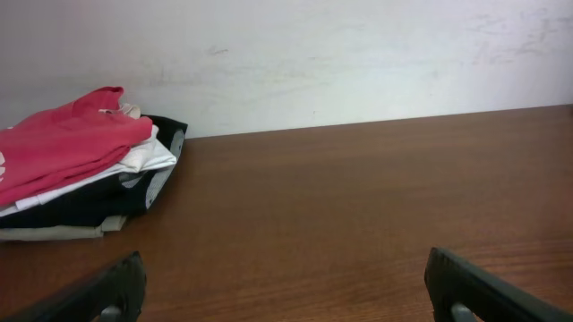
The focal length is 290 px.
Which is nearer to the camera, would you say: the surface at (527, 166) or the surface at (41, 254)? The surface at (41, 254) is nearer the lens.
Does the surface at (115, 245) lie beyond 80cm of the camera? No.
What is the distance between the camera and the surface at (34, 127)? The surface at (34, 127) sits about 40.1cm away.
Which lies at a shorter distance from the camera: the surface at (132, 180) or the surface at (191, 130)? The nearer one is the surface at (132, 180).
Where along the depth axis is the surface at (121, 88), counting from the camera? Estimated at 52.1cm.
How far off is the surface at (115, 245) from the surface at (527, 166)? Roughly 61.6cm in a straight line.
